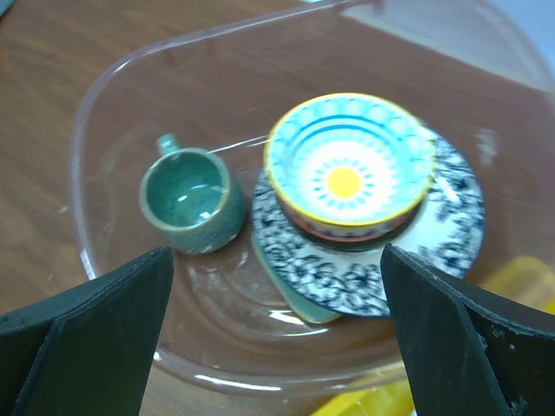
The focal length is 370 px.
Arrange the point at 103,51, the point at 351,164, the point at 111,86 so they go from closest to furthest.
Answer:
the point at 351,164 < the point at 111,86 < the point at 103,51

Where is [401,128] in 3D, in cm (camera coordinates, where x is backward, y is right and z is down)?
(-28.8, 9.9, -6.3)

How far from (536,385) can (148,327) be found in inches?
4.22

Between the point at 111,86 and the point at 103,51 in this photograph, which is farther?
the point at 103,51

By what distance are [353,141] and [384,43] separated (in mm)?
295

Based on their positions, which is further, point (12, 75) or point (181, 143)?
point (12, 75)

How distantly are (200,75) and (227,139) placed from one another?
11.9 cm

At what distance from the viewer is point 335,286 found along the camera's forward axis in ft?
1.088

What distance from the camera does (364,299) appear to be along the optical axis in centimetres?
32.0

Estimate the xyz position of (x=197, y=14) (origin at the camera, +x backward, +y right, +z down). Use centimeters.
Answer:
(-58.8, -13.0, -31.5)

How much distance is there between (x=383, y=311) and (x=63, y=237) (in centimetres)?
39.3

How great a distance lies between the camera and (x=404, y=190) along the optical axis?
27.3 centimetres

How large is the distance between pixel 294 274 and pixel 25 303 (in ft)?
1.091

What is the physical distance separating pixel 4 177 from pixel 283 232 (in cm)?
41.3

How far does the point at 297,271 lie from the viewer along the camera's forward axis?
339mm

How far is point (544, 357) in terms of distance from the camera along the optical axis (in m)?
0.057

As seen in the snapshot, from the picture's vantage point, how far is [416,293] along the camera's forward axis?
11.1cm

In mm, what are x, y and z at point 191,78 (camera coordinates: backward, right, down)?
(-383, -91, -137)

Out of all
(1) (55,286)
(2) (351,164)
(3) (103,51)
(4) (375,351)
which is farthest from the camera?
(3) (103,51)

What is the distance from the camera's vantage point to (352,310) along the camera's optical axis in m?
0.312

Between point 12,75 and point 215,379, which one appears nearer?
point 215,379

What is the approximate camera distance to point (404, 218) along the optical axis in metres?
0.291

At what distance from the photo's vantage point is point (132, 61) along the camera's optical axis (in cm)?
34.4
